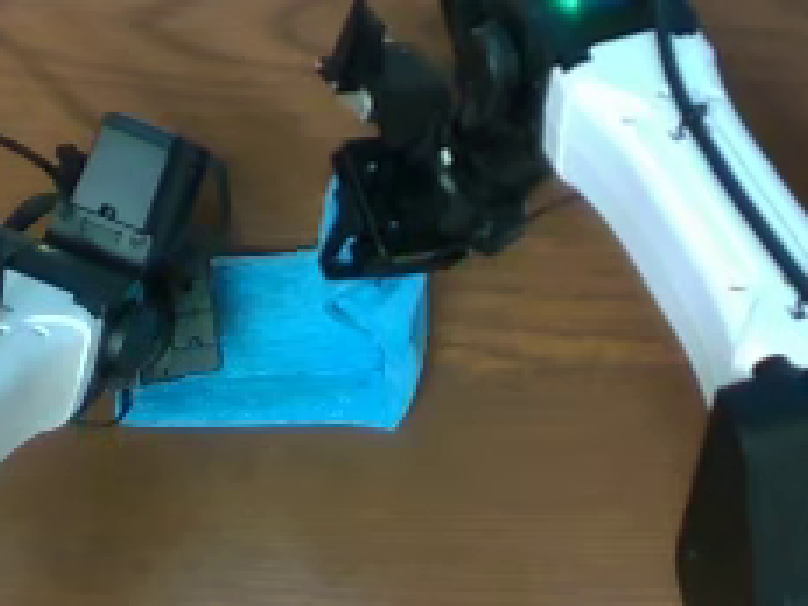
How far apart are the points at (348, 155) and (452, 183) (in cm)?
5.7
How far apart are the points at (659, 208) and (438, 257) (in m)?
0.23
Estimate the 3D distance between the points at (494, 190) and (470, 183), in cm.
1.2
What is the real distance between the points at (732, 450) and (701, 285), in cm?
7.5
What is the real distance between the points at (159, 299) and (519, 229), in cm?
19.4
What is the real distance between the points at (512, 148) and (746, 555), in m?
0.27
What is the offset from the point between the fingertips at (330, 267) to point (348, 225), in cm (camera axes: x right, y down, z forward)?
0.8, -1.9, -3.1
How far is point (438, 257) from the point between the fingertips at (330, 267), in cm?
9.9
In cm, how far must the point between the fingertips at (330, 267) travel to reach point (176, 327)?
10.1
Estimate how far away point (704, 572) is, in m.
0.59
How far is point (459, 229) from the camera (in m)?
0.80
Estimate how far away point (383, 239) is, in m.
0.79
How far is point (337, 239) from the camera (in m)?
0.88
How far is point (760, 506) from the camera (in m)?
0.53
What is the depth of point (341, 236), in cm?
87.7
